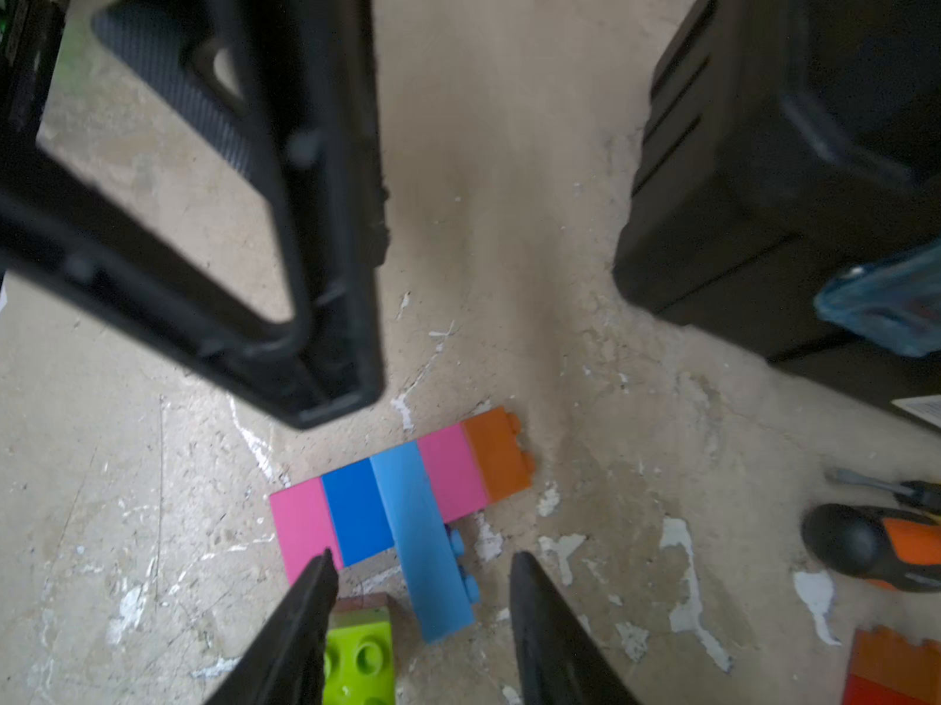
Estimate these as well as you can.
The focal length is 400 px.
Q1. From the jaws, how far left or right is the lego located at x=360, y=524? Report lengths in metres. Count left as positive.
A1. +0.022

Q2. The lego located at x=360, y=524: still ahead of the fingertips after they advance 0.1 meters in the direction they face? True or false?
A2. False

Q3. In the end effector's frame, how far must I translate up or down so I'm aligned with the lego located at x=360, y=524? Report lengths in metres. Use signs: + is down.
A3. +0.030

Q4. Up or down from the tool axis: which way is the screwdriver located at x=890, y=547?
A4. down

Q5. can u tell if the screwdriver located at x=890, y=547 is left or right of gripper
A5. right

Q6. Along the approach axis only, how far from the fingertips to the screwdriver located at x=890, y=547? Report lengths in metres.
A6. 0.054

